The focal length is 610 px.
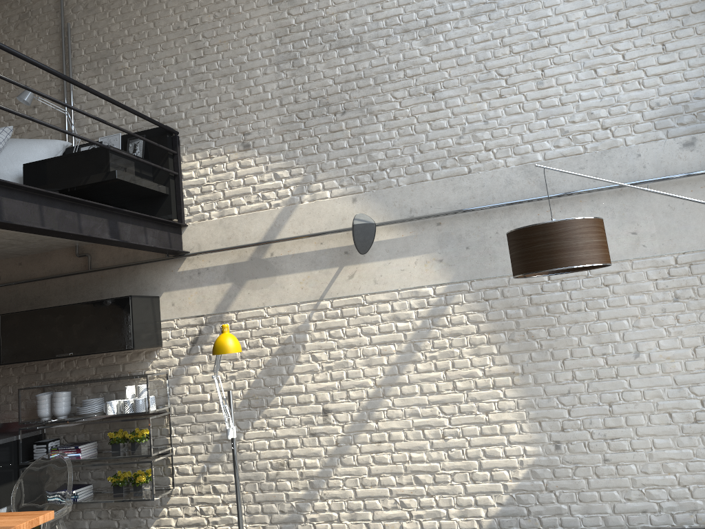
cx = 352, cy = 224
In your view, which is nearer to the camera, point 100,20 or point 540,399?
point 540,399

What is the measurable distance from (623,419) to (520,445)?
700 millimetres

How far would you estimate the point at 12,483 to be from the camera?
4.92m

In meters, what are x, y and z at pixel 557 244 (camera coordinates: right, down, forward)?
(1.13, 0.11, 3.36)

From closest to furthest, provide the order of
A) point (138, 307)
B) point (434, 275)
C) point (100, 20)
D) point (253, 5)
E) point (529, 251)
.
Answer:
point (529, 251), point (434, 275), point (138, 307), point (253, 5), point (100, 20)

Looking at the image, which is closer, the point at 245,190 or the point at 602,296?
the point at 602,296

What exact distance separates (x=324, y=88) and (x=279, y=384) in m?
2.40

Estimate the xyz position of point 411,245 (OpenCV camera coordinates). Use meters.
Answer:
(0.44, 0.16, 4.60)

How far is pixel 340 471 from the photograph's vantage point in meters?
4.53

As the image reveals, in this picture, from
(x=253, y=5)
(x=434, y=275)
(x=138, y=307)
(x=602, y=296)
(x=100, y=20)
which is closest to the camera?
(x=602, y=296)

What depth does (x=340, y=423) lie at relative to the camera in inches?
180

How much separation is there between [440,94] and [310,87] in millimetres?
1086

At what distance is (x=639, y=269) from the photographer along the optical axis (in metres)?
4.14

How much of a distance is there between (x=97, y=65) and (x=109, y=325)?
2.47 meters

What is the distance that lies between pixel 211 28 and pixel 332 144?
5.27 ft

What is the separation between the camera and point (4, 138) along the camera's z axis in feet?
16.7

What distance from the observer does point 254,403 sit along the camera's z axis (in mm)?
4789

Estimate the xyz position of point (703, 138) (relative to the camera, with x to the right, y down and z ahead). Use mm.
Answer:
(2381, -583, 4128)

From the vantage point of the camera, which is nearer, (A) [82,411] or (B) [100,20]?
(A) [82,411]

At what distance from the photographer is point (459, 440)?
14.2 ft

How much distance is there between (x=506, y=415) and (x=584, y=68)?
2.54 meters

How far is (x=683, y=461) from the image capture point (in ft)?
12.9

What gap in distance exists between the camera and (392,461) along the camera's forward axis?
14.5 feet
